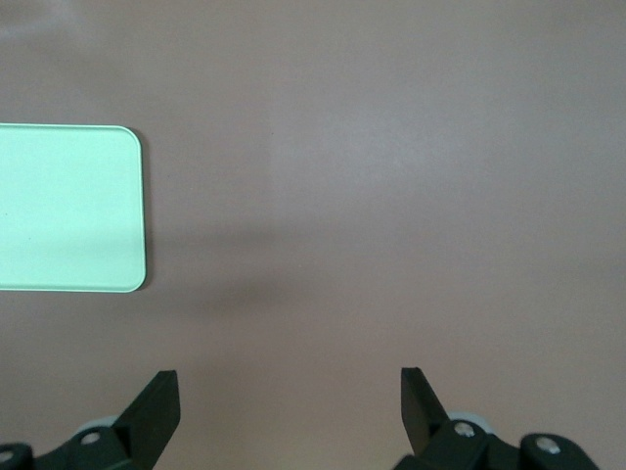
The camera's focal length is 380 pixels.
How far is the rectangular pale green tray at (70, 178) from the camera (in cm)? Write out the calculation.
Real span ≈ 26.7 cm
Edges: (72, 125), (72, 290)
Span in pixels = 290 - 125 = 165 px
Depth = focal length × real span / span in pixels = 380 × 26.7 / 165 = 61.5 cm
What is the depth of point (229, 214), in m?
0.610
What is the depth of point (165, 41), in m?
0.572
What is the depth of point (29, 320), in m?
0.636
